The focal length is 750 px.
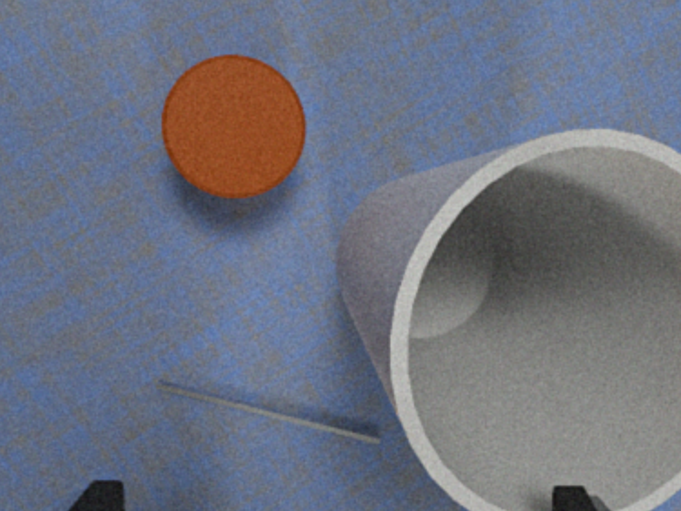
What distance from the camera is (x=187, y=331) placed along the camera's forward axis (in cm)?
22.0

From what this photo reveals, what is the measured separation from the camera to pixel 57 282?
8.30 inches

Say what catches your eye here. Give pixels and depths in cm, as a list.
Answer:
- cylinder [233, 126]: 18.8 cm
- cup [556, 320]: 19.8 cm

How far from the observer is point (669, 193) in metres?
0.143

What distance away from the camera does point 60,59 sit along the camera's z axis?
0.203 metres

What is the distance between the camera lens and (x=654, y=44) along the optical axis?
239 millimetres

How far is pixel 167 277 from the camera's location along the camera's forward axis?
0.217 m
